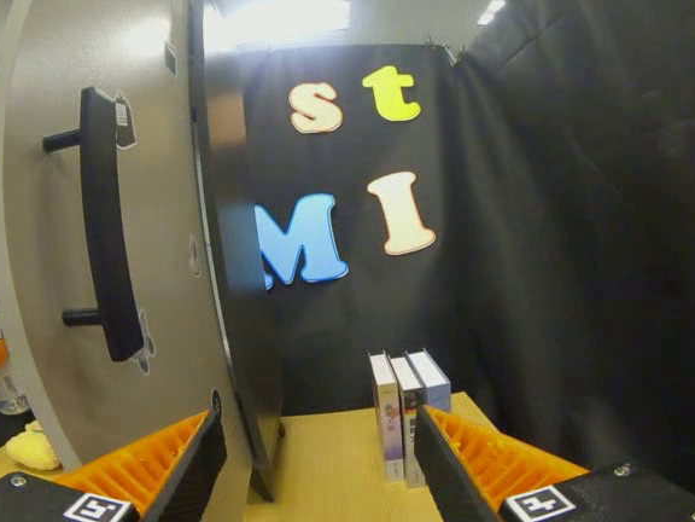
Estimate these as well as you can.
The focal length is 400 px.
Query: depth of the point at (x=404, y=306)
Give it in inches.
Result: Its depth is about 44.8 in.
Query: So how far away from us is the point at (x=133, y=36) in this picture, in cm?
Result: Maybe 23.3 cm.
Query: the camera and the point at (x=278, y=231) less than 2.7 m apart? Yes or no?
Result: Yes.
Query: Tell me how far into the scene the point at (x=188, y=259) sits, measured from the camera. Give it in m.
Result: The point at (x=188, y=259) sits about 0.378 m away.
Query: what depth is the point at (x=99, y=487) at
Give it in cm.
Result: Roughly 7.3 cm.
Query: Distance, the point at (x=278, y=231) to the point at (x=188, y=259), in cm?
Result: Roughly 79.1 cm.
